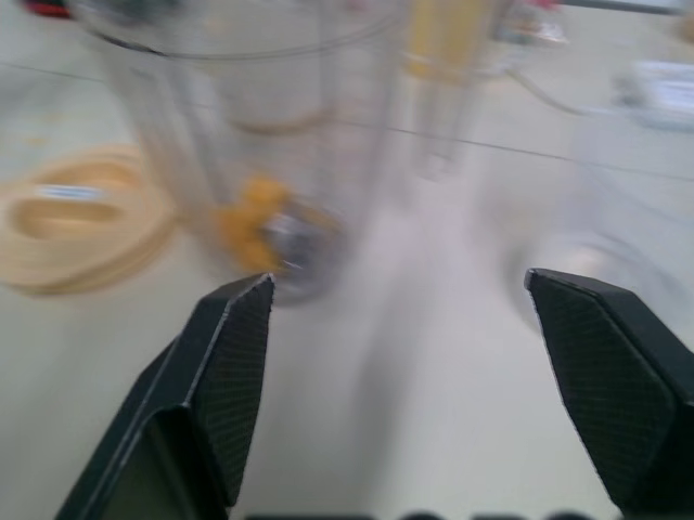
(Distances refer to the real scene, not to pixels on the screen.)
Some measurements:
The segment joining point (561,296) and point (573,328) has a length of 0.8 cm.
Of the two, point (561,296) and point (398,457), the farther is point (398,457).
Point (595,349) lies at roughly 7.4 cm from the camera.
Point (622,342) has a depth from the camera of 6.6 cm.
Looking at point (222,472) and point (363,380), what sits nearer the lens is point (222,472).
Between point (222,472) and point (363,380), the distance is 16.7 cm.
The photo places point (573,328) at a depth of 8.2 cm.
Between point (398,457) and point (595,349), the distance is 15.1 cm.
